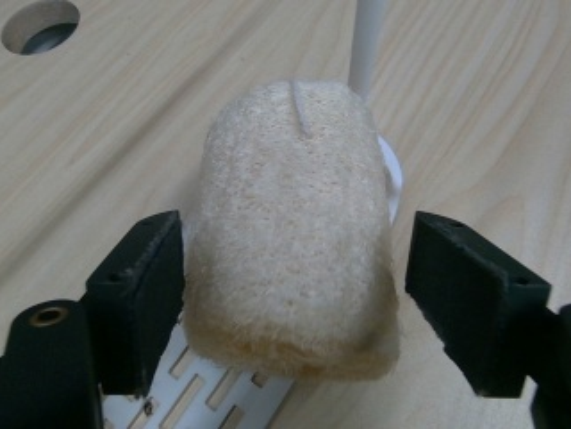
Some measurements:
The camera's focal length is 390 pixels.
Under 20cm from the camera, the loofah sponge at (295, 233)? Yes or no?
yes
Under 16cm from the camera, the point at (202, 240)? Yes or no?
yes
Under 5cm from the camera, the point at (200, 315)? Yes or no?
no
Under 20cm from the camera, the point at (461, 302)? Yes or no?
yes
Under 40cm from the camera, the point at (57, 67)? Yes or no?
yes
Under 20cm from the camera, the point at (338, 267)? Yes or no?
yes
